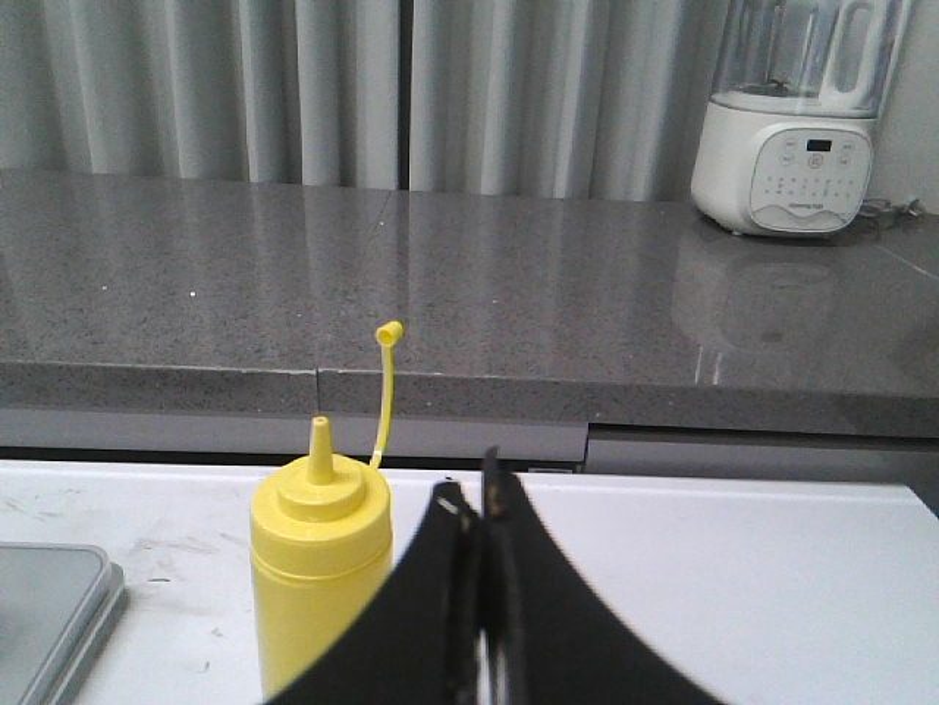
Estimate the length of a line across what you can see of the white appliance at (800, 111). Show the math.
True size ≈ 21.3 cm
Edge pixels: (712, 92), (874, 128)
Size in the image = √((874 - 712)² + (128 - 92)²) = 166 px
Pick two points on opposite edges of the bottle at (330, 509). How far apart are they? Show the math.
True size ≈ 5.8 cm
Edge pixels: (253, 506), (389, 513)
Size in the image = √((389 - 253)² + (513 - 506)²) = 136 px
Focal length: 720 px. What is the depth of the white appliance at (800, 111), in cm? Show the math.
Depth = focal length · true size / size in the image = 720 · 21.3 / 166 = 92.4 cm
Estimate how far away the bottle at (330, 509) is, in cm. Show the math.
Depth = focal length · true size / size in the image = 720 · 5.8 / 136 = 30.7 cm
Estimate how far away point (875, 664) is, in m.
0.453
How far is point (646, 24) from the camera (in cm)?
104.7
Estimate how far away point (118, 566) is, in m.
0.470
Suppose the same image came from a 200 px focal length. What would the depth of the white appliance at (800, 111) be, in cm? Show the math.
Depth = focal length · true size / size in the image = 200 · 21.3 / 166 = 25.7 cm
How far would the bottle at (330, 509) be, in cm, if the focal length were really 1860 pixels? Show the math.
Depth = focal length · true size / size in the image = 1860 · 5.8 / 136 = 79.3 cm
